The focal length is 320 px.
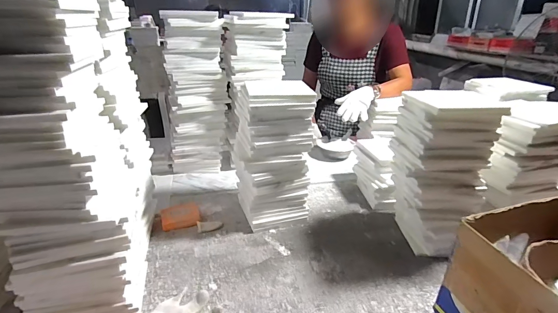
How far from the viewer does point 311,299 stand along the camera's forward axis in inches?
25.06

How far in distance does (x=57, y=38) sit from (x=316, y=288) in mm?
601

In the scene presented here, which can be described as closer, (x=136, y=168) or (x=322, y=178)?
(x=136, y=168)

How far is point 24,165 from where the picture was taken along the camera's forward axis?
425 mm

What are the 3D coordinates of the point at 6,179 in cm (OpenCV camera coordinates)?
(-36.6, 3.1, 43.3)

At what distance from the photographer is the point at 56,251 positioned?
0.478 metres

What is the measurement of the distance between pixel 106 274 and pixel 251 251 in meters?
0.324

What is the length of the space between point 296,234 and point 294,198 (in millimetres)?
94

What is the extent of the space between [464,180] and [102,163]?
2.337ft

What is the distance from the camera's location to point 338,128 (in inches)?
60.43

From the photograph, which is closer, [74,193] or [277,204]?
[74,193]

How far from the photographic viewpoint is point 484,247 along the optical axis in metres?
0.482

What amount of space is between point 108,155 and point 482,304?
0.627 m

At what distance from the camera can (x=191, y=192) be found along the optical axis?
3.260 feet

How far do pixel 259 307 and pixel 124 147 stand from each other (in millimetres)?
395

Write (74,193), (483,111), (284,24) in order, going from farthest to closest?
(284,24) > (483,111) > (74,193)

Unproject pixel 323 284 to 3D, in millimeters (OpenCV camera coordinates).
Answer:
(92, 267, 676)

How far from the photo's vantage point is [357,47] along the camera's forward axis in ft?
4.668

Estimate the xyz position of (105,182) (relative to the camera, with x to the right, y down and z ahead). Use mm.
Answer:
(-263, 39, 490)

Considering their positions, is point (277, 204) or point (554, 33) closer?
point (277, 204)

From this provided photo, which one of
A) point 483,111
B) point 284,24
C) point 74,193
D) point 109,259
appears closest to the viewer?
point 74,193

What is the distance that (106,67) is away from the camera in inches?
22.24

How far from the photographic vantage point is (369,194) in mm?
976
